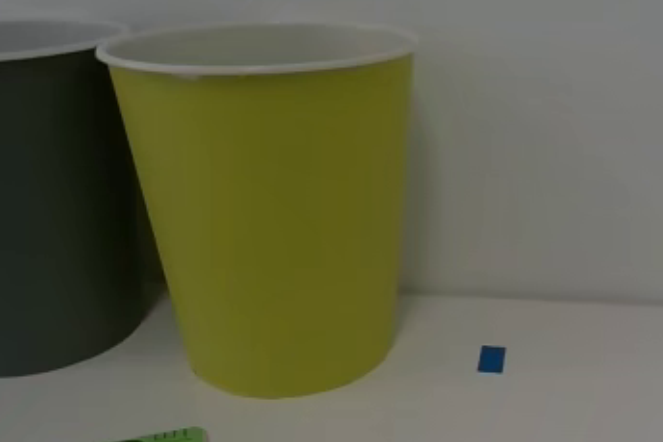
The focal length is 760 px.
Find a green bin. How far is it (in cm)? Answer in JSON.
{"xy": [276, 232], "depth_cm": 46.3}
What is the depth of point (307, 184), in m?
0.452
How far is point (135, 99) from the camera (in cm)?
43.9
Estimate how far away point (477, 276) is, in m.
0.665
